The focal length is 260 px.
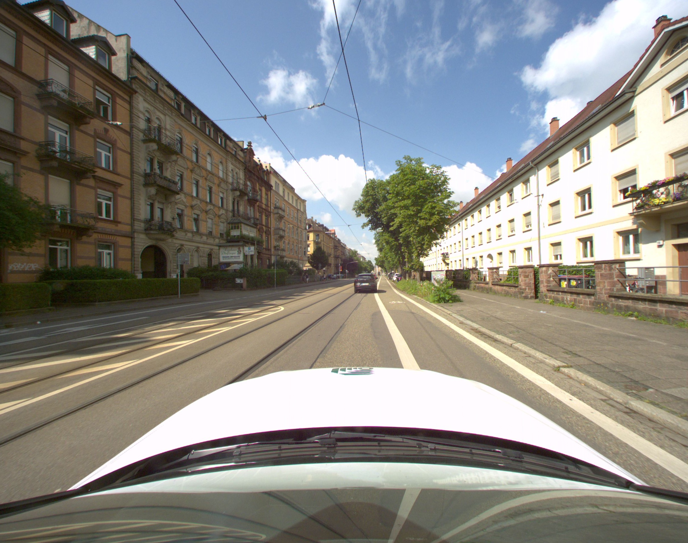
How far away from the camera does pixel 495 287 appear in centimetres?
1541

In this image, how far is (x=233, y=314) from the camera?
10.2m

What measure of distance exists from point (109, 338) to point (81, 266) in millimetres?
15212

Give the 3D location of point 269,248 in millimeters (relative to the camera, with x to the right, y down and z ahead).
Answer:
(-13725, -3621, 44428)

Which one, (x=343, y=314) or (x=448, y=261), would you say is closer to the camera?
(x=343, y=314)

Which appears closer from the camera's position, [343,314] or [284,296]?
[343,314]

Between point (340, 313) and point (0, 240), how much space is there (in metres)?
12.2

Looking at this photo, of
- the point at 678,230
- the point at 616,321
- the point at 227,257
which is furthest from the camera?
the point at 227,257

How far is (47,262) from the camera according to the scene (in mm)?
14952

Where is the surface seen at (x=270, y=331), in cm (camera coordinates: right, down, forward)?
(-214, 165, 701)

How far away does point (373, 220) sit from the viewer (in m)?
32.3

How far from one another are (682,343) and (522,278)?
26.4 ft

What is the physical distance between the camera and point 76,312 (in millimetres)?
11037

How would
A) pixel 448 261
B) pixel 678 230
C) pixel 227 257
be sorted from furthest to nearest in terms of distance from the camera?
1. pixel 448 261
2. pixel 227 257
3. pixel 678 230

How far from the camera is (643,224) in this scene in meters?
12.0

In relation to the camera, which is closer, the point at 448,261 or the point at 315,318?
the point at 315,318

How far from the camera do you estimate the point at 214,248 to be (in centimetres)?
3005

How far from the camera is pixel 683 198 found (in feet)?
33.6

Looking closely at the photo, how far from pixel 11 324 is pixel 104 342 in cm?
560

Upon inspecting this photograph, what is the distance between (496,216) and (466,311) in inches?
936

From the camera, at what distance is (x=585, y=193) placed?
16.3 metres

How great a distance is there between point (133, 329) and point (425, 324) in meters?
8.53

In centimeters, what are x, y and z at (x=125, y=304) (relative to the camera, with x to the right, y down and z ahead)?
(-1179, 180, 1358)
